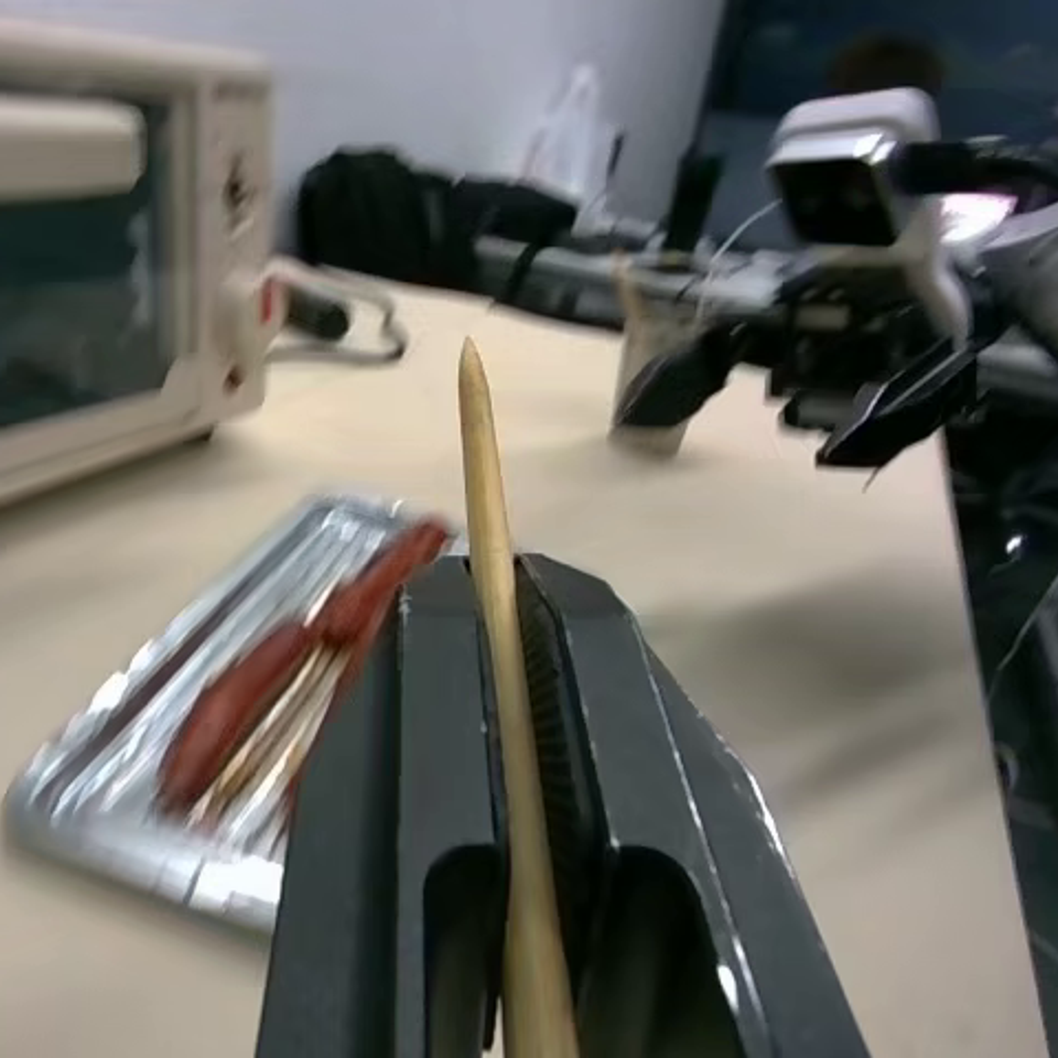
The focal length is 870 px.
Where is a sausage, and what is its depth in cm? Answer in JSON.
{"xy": [232, 706], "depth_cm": 25.2}
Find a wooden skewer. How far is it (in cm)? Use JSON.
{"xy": [541, 1023], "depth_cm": 6.3}
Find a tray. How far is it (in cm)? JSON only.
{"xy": [80, 805], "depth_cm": 22.8}
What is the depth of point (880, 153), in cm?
26.4
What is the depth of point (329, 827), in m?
0.063
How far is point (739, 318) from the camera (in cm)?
34.8
